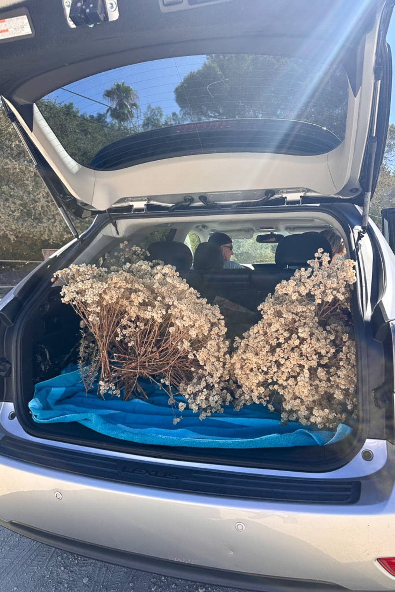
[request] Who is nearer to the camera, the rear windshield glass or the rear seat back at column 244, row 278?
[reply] rear windshield glass
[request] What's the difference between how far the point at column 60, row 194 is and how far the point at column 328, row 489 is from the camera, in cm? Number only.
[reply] 79
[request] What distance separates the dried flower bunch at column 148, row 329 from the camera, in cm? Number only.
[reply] 178
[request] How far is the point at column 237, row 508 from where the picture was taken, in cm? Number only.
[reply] 132
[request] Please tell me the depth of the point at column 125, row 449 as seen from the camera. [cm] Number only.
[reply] 154
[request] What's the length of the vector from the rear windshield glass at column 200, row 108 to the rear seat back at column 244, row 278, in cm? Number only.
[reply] 87
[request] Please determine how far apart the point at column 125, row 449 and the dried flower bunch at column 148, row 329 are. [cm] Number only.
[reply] 45
